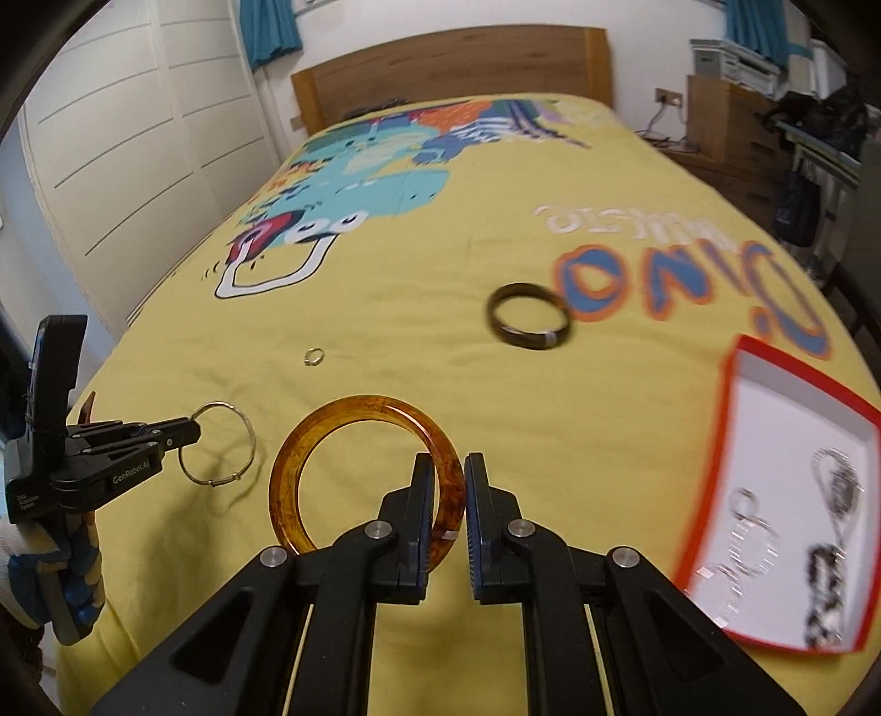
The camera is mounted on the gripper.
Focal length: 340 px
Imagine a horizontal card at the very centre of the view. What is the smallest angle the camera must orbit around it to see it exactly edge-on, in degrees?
46°

